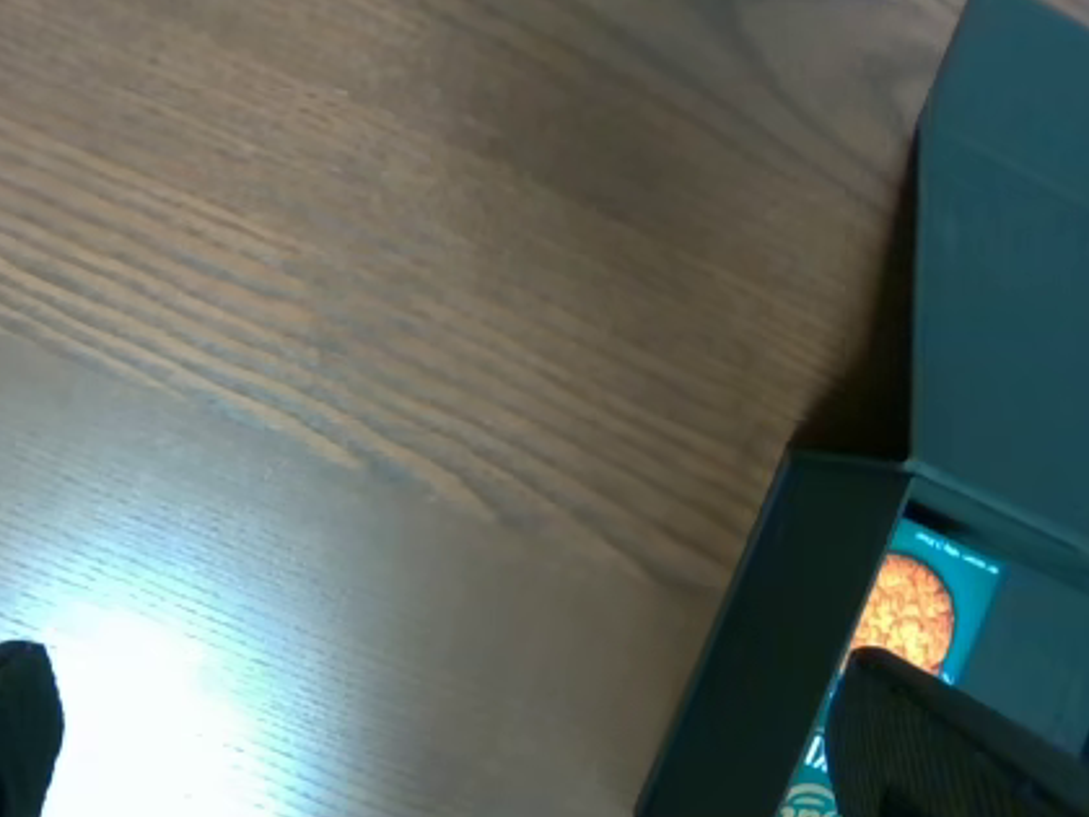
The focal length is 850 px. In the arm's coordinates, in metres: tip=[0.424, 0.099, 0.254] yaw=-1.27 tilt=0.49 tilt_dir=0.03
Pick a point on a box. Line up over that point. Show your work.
Box: pixel (1066, 462)
Where the gripper would land: (344, 476)
Error right in the picture ~ 0.275 m
Error up in the picture ~ 0.012 m
Picture right, in the arm's axes = (cos(yaw), sin(yaw)) = (cos(-1.27), sin(-1.27)) = (0.296, -0.955)
Picture up, in the arm's axes = (-sin(yaw), cos(yaw)) = (0.955, 0.296)
Move = error right * picture right + error up * picture up = 0.275 * (0.296, -0.955) + 0.012 * (0.955, 0.296) = (0.093, -0.259) m
New position = tip + move = (0.424, 0.099) + (0.093, -0.259) = (0.517, -0.160) m
Distance to move = sqrt(0.093**2 + (-0.259)**2) = 0.275 m
Lined up already (within 0.02 m)? 0.275 >= 0.02, so no
